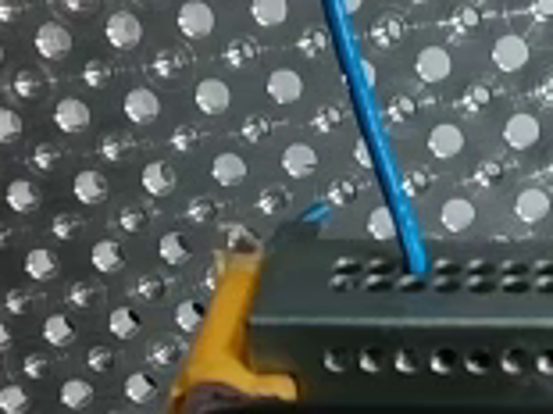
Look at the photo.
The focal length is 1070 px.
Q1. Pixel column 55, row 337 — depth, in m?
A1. 0.326

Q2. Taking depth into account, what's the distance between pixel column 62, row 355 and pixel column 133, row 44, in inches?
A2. 3.8

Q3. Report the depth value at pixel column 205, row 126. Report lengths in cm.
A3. 29.6

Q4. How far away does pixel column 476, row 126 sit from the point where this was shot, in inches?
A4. 10.8

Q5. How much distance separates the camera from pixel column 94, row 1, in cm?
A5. 29.5

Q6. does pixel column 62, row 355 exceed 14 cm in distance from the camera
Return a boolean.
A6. True

